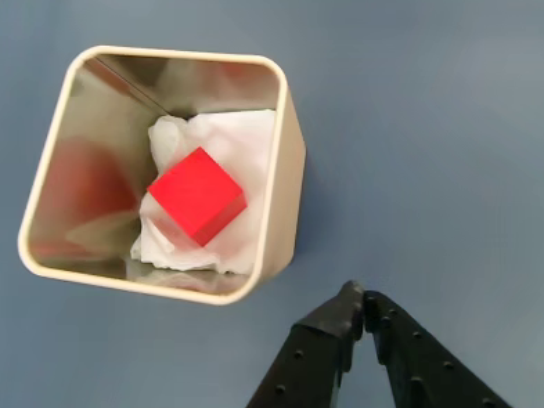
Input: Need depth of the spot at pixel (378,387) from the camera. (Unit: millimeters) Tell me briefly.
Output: The z-distance from the camera to the spot at pixel (378,387) is 223 mm.
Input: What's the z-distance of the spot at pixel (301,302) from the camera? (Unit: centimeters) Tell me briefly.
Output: The estimated depth of the spot at pixel (301,302) from the camera is 24 cm.
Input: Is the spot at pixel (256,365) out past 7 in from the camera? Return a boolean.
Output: true
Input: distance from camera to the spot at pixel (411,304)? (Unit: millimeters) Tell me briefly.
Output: The z-distance from the camera to the spot at pixel (411,304) is 227 mm.
